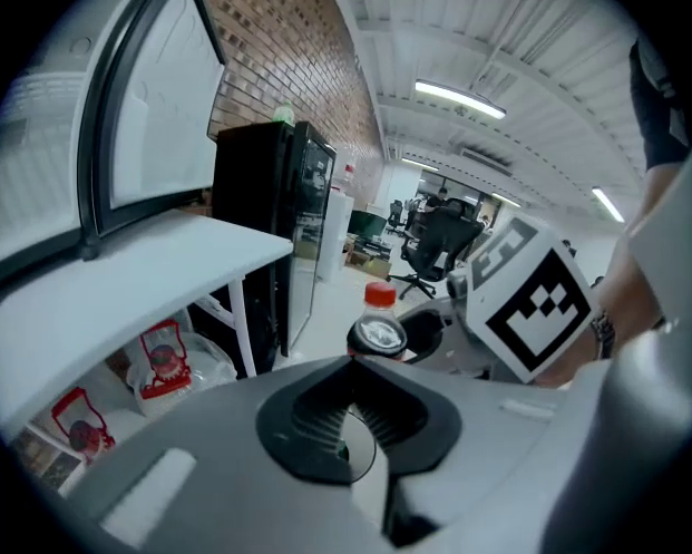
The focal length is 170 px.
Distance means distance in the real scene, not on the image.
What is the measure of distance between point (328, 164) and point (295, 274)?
0.506 meters

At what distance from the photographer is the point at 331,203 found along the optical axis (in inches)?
52.47

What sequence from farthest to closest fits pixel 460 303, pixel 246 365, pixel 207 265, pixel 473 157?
1. pixel 473 157
2. pixel 246 365
3. pixel 207 265
4. pixel 460 303

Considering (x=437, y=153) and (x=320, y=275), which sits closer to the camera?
(x=320, y=275)

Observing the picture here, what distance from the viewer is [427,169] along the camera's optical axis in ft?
13.746

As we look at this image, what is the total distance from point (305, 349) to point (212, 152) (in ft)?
3.214

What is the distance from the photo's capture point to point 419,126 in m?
2.702

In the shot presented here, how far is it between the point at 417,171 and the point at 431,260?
4.250 meters

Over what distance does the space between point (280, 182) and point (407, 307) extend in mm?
1490

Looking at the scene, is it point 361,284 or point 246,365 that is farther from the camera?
point 361,284

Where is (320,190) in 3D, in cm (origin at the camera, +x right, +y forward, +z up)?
(-11.2, 67.6, 37.8)

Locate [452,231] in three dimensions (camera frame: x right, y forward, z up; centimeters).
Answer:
(91.0, 126.1, 38.9)

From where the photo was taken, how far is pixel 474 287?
96mm

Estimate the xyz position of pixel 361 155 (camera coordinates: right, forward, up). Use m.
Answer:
(0.253, 2.399, 2.002)

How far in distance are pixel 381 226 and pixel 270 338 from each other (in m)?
2.460

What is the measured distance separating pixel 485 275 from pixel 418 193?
549.9cm

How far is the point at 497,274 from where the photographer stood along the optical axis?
0.079 meters

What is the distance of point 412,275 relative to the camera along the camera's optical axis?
1906 millimetres

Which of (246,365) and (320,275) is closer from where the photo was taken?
(246,365)

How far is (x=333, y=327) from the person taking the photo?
1140 millimetres

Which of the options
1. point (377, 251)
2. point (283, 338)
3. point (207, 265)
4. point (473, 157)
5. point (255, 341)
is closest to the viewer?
point (207, 265)

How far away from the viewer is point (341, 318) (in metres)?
1.243

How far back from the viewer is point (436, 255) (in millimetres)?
1408
